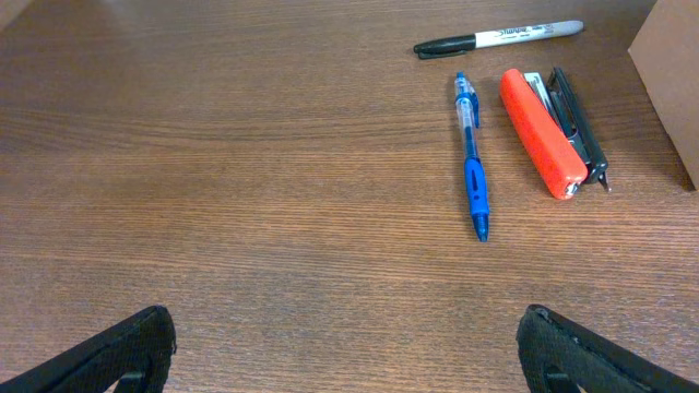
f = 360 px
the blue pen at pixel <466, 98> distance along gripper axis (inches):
8
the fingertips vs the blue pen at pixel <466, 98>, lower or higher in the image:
lower
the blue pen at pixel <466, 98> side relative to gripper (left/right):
right
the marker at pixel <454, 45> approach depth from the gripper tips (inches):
10
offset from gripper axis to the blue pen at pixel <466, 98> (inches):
right by 3; up by 1
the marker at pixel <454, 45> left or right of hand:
right
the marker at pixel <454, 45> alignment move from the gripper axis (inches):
right by 3; up by 2
